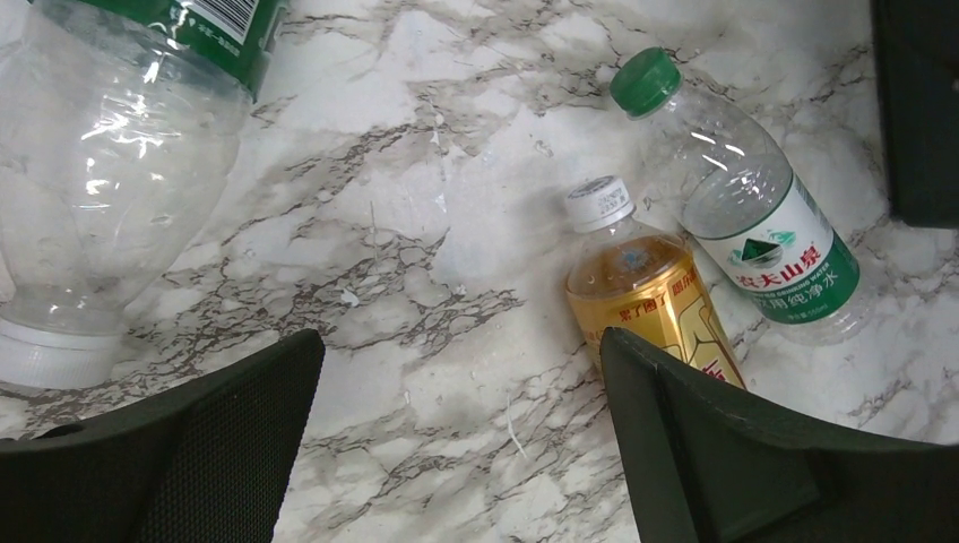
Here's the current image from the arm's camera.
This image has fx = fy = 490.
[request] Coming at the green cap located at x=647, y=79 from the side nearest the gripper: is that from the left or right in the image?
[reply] left
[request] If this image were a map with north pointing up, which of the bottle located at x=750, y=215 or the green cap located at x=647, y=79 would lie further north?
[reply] the green cap
